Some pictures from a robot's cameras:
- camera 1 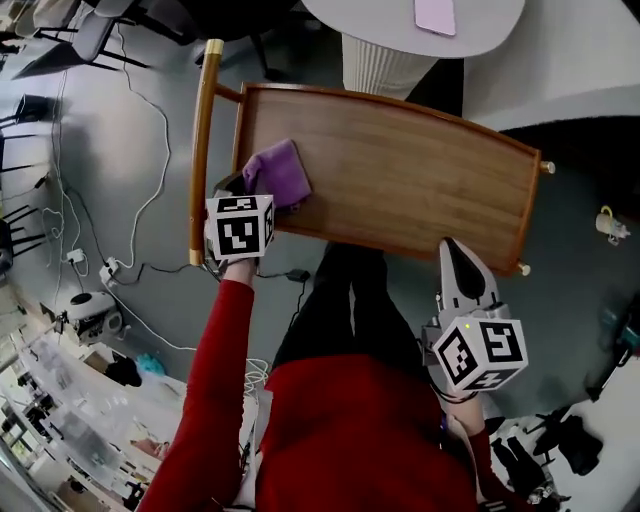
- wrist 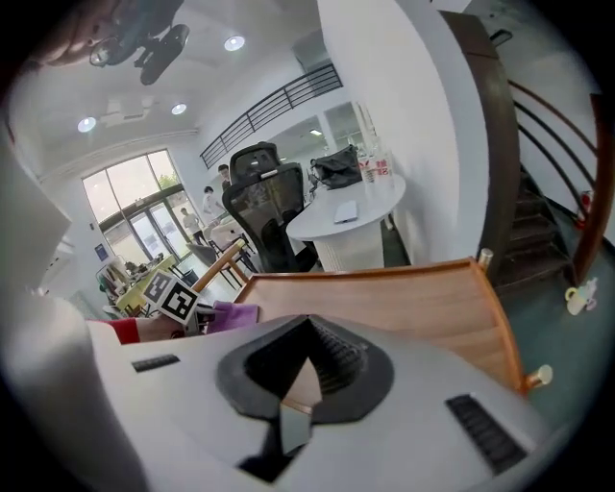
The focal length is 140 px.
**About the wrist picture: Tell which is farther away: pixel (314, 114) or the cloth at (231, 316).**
pixel (314, 114)

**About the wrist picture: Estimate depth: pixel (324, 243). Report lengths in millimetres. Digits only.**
484

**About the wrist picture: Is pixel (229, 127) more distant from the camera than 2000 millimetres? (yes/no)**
yes

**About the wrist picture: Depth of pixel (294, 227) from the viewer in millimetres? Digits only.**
522

